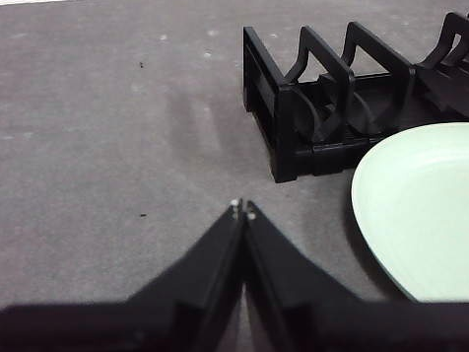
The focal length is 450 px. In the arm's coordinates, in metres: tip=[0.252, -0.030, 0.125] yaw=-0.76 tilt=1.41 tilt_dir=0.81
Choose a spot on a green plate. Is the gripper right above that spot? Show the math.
Green plate: at (467, 215)
Where the gripper would land: below the image
Gap right in the image ≈ 0.147 m
Gap up in the image ≈ 0.127 m
Image right, in the arm's axes = (cos(yaw), sin(yaw)) = (cos(-0.76), sin(-0.76)) = (0.725, -0.689)
Image up, in the arm's axes = (-sin(yaw), cos(yaw)) = (0.689, 0.725)
Move = gap right * image right + gap up * image up = 0.147 * (0.725, -0.689) + 0.127 * (0.689, 0.725) = (0.194, -0.009) m
New position = tip + move = (0.252, -0.030) + (0.194, -0.009) = (0.446, -0.039) m
Distance to move = sqrt(0.194^2 + (-0.009)^2) = 0.194 m
Lined up (within 0.02 m)? 0.194 >= 0.02, so no
